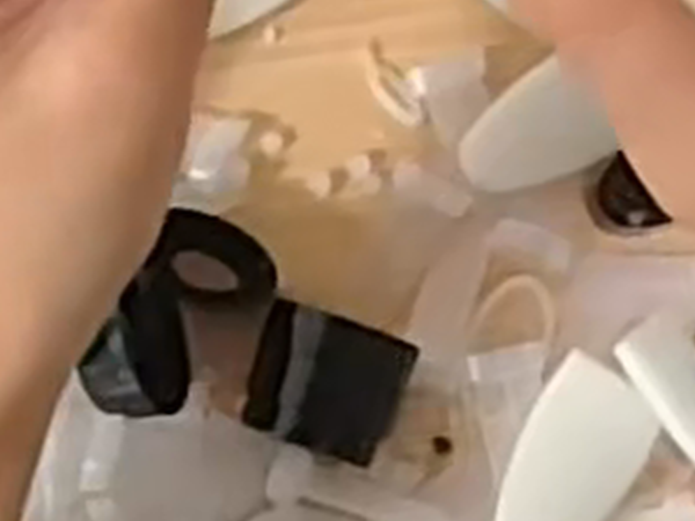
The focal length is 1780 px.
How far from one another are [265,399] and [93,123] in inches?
5.87

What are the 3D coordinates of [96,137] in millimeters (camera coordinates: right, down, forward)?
(-36, -18, 253)

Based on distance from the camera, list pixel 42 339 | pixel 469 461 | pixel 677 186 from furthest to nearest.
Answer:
pixel 469 461 → pixel 42 339 → pixel 677 186

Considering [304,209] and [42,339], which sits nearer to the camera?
[42,339]

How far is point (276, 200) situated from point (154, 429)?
0.191ft

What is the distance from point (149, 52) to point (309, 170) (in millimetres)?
157

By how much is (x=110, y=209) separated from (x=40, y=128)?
0.056 feet

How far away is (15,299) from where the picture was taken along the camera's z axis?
0.27 meters

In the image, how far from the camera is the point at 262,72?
0.41 meters

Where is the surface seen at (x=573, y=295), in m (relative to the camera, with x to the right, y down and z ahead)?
(0.049, 0.008, 0.396)

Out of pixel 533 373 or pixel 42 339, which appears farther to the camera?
pixel 533 373

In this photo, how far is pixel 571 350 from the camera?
1.263 ft

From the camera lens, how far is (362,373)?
38.5cm

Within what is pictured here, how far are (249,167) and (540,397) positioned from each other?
8.3 cm

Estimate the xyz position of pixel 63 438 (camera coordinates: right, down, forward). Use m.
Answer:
(-0.061, 0.039, 0.383)

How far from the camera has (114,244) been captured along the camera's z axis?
0.867 feet

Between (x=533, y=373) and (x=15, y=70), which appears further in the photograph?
(x=533, y=373)

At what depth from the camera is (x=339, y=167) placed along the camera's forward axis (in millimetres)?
406

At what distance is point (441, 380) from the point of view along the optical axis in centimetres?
39.7

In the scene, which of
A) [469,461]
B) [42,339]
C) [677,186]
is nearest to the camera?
[677,186]

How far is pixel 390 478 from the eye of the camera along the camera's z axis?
0.39 meters

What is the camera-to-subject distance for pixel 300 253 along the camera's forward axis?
0.40 meters

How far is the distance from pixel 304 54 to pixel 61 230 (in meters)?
0.16
